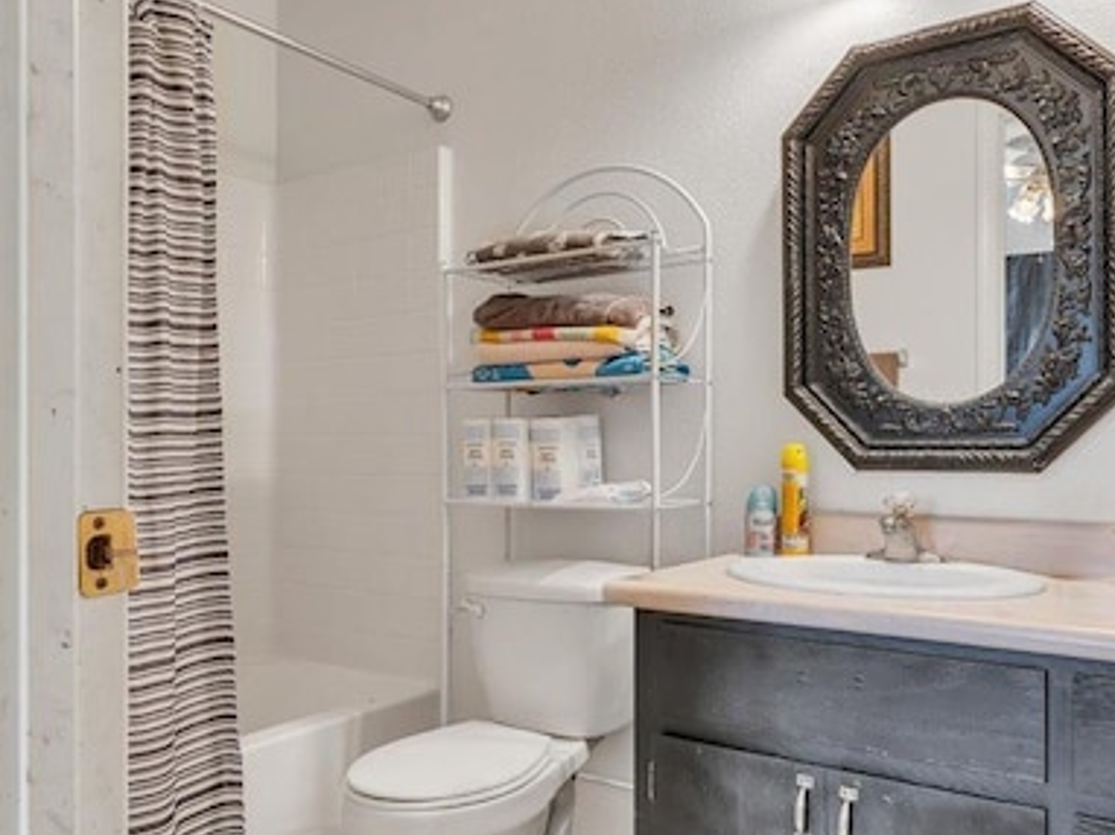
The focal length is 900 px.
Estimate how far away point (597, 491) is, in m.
2.09
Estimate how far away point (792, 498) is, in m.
1.94
